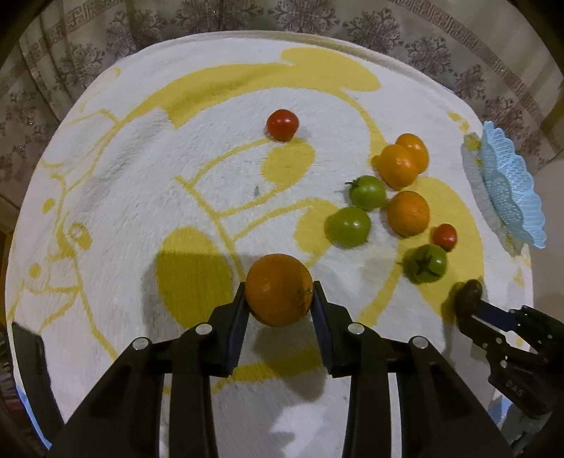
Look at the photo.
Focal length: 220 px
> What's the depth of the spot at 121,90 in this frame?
183 millimetres
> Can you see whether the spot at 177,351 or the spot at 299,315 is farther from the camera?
the spot at 299,315
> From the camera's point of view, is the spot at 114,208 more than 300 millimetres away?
no
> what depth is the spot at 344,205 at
172 millimetres
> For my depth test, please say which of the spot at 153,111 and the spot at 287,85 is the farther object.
the spot at 287,85
